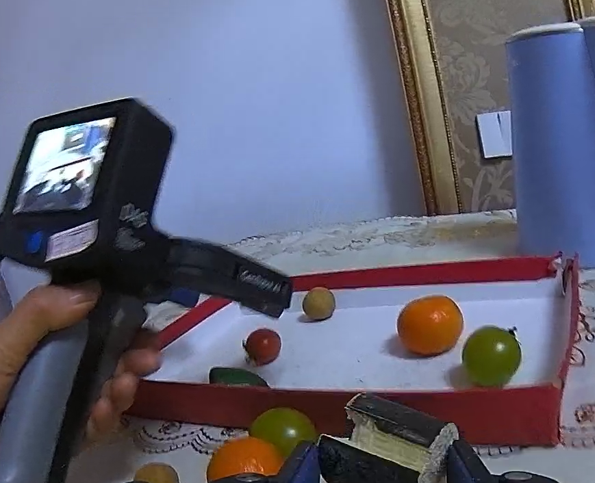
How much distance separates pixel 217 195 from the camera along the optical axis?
1.200 m

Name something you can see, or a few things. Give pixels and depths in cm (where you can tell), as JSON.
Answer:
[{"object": "yellow fruit", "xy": [158, 479]}, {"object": "green tomato", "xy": [284, 427], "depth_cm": 23.5}, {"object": "tray", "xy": [347, 405]}]

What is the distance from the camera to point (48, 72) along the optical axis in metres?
1.228

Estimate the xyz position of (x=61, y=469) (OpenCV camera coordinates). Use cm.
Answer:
(-11.4, 9.9, 20.3)

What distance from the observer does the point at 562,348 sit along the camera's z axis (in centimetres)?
27.7

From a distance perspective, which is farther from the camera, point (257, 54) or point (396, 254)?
point (257, 54)

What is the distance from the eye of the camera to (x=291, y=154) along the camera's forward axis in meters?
1.141

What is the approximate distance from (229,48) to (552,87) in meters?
0.869

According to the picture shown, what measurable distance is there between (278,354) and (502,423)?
210 mm

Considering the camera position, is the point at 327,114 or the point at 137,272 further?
the point at 327,114

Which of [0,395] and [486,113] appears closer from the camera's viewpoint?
[0,395]

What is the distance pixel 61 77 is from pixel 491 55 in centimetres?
104.9

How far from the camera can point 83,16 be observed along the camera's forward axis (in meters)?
1.177

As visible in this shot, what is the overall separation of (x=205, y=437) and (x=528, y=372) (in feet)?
0.670

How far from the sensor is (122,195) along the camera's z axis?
21.0cm

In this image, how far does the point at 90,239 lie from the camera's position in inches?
7.86

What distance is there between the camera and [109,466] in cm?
29.2

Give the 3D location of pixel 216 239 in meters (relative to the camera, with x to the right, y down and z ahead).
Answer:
(-0.196, -0.007, 1.224)
